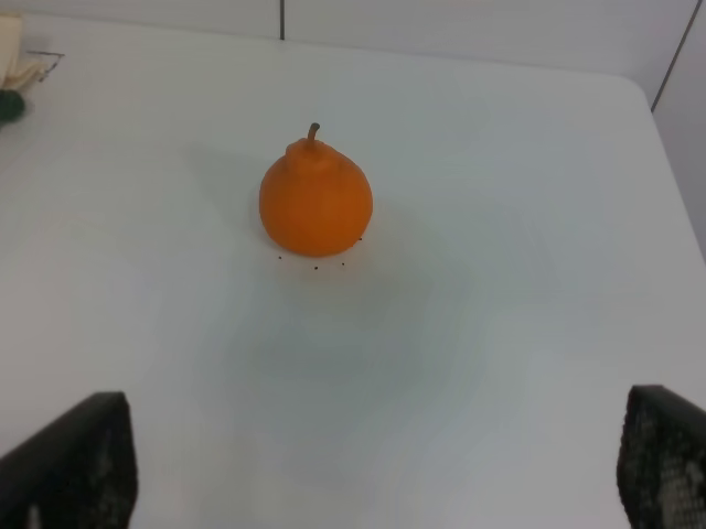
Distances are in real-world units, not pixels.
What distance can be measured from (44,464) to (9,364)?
38.3 centimetres

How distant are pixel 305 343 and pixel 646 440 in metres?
0.348

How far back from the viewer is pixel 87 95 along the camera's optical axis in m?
0.620

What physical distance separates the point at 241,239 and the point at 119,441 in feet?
1.326

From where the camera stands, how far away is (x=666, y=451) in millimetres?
106

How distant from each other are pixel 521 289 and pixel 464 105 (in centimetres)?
22.9

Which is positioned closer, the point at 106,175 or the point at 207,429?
the point at 207,429

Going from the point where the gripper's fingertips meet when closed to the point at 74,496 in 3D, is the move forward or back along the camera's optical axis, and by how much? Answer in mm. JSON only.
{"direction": "back", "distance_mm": 25}

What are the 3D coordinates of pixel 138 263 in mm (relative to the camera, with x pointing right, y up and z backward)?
(-157, 1, -489)

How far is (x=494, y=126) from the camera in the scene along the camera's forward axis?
622 millimetres

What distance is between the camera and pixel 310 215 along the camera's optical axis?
46.3 centimetres

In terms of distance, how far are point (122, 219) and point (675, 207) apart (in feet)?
1.456

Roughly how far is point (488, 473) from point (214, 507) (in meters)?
0.157

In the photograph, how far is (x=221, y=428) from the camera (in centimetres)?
40.5

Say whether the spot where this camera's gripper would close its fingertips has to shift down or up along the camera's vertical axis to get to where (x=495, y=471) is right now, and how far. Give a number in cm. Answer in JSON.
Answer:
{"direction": "down", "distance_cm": 9.0}

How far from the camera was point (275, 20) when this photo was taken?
70.1 centimetres

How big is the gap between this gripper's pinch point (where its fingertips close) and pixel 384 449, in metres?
0.292

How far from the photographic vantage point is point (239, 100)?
628 mm

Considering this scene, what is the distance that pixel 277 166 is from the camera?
1.583ft

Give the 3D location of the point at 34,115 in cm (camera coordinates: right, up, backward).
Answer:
(-28.2, 13.2, -59.6)

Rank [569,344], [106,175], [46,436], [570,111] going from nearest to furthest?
1. [46,436]
2. [569,344]
3. [106,175]
4. [570,111]

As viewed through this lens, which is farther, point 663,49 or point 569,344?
point 663,49

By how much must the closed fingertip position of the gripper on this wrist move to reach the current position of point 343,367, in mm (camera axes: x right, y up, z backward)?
(-10, -37, -318)

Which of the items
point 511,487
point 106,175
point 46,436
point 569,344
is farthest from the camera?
point 106,175

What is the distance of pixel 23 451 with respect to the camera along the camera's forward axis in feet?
0.308

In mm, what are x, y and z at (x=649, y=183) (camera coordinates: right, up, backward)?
(250, 70, -578)
